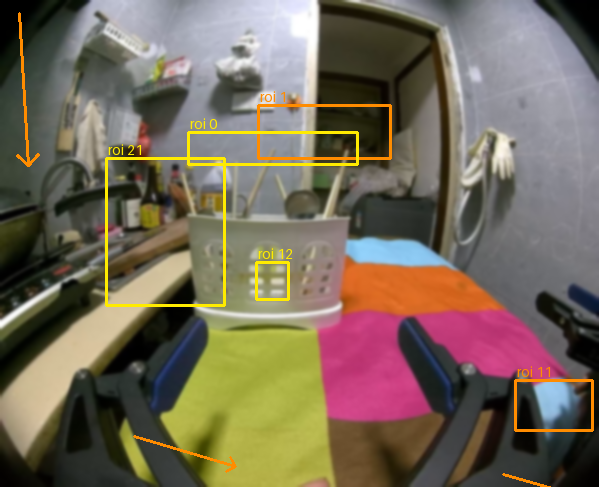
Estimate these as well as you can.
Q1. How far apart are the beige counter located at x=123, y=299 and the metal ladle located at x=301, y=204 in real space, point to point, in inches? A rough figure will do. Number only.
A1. 11

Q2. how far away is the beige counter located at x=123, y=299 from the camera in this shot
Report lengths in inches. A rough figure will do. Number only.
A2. 10

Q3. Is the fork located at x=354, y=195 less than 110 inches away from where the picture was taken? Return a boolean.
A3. True

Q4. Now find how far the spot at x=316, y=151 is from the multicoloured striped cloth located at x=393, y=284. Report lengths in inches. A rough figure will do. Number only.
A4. 76

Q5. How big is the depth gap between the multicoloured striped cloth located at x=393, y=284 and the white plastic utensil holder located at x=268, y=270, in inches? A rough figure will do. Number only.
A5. 6

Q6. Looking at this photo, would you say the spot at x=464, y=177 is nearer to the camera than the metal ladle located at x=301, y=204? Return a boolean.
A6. False

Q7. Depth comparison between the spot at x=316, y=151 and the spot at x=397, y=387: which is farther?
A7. spot at x=316, y=151

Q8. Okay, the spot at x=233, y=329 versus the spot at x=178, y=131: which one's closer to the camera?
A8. spot at x=233, y=329

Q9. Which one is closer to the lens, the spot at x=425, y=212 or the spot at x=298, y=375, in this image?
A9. spot at x=298, y=375

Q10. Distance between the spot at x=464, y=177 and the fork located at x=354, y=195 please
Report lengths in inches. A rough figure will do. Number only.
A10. 30

